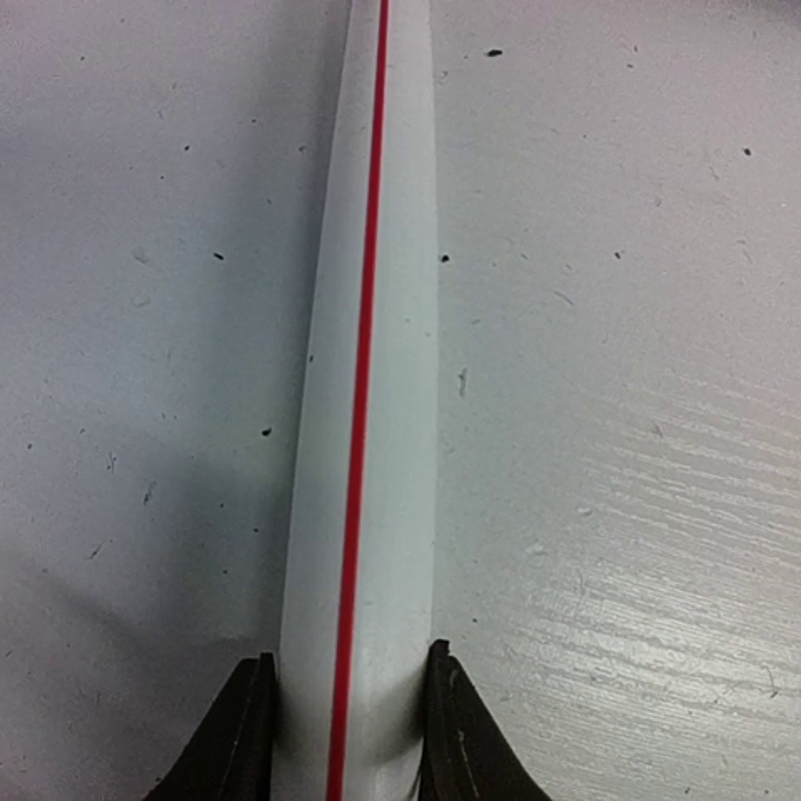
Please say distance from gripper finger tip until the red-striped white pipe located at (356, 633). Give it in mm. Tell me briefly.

About 9 mm.

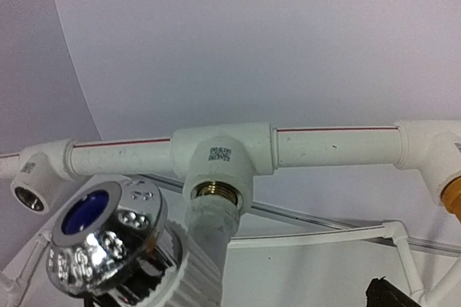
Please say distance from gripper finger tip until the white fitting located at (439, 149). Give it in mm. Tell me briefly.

About 147 mm.

